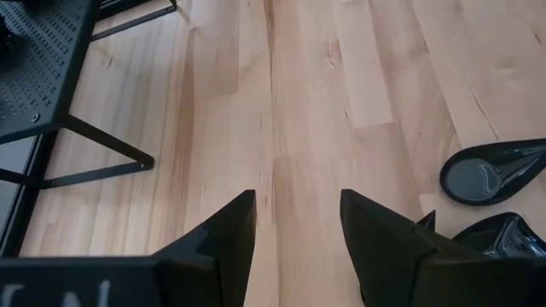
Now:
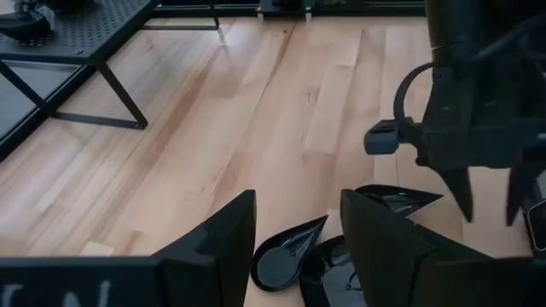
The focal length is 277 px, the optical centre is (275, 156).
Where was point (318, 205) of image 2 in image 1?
[407, 194]
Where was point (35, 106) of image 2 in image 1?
[18, 185]
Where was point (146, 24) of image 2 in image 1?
[93, 34]
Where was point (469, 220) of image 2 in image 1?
out of view
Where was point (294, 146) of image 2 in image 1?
[342, 127]
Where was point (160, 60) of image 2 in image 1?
[130, 74]
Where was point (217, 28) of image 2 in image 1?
[176, 8]
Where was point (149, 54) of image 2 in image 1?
[113, 68]
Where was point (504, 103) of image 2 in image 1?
out of view
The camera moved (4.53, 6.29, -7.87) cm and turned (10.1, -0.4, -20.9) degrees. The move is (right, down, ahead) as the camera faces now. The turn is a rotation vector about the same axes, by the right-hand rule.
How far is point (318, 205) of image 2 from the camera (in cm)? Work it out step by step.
Same point in image 1: (407, 194)
Lens distortion: small
Without the rotation = (407, 194) rotated by (-10.1, 0.4, 20.9) degrees = (384, 293)
Disparity in y = 293 - 205 = 88 px
Pixels from centre = 293 - 156 = 137 px
Depth = (focal length * move down - pixels from centre * move ahead) / disparity = (277 * 6.29 - 137 * (-7.87)) / 88 = (1742.33 - (-1078.19)) / 88 = 2820.52 / 88 = 32.1 cm
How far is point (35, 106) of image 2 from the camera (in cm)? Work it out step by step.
Same point in image 1: (18, 185)
Lens distortion: small
Without the rotation = (18, 185) rotated by (-10.1, 0.4, 20.9) degrees = (18, 139)
Disparity in y = 139 - 106 = 33 px
Pixels from centre = 139 - 156 = -17 px
Depth = (focal length * move down - pixels from centre * move ahead) / disparity = (277 * 6.29 - (-17) * (-7.87)) / 33 = (1742.33 - 133.79) / 33 = 1608.54 / 33 = 48.7 cm
